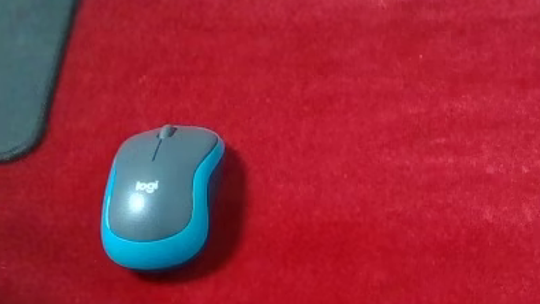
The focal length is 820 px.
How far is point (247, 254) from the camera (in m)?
0.432
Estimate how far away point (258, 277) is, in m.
0.422
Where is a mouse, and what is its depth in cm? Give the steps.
Location: (163, 177)
Endpoints: (105, 187), (211, 206)
Span in the image = sqrt((211 - 105)^2 + (206 - 187)^2) = 108 px
Actual span ≈ 5.5 cm
Depth = focal length * actual span / span in the image = 820 * 5.5 / 108 = 41.8 cm
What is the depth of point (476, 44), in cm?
51.1
